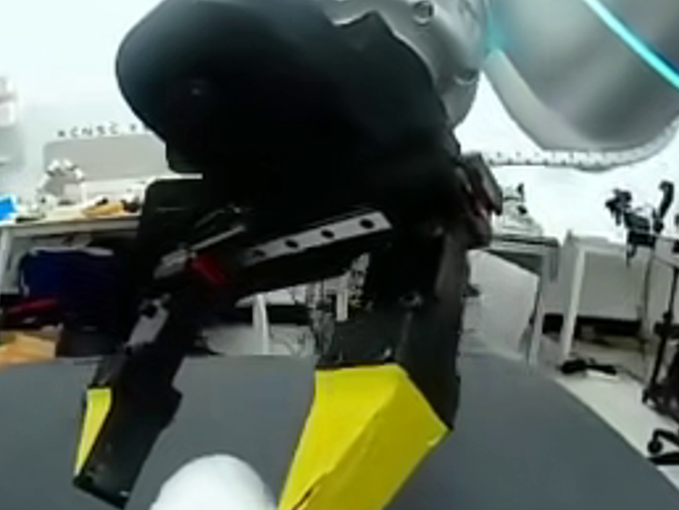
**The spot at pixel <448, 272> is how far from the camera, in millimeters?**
128

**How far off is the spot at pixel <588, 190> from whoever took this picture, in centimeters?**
289.3

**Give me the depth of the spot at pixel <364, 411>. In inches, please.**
4.0

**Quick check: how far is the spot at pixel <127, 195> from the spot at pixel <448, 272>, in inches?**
112.1

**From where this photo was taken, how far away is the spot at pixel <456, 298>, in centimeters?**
12.6

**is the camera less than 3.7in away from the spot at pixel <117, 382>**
No

